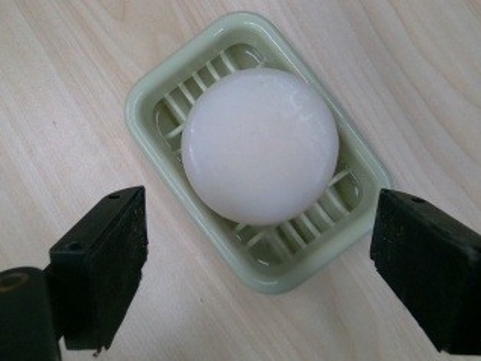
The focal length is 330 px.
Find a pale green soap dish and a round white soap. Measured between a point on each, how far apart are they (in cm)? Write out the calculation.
Pale green soap dish: pixel (275, 255), depth ~ 16.7 cm
Round white soap: pixel (260, 143), depth ~ 13.0 cm
Gap in the image plane ~ 5.4 cm
Depth gap = 16.7 - 13.0 = 3.7 cm
Distance = sqrt(gap in the image plane**2 + depth gap**2) = sqrt(5.4**2 + 3.7**2) = 6.5 cm
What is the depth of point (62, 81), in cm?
19.1
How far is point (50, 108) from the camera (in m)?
0.191
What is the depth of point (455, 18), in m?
0.180
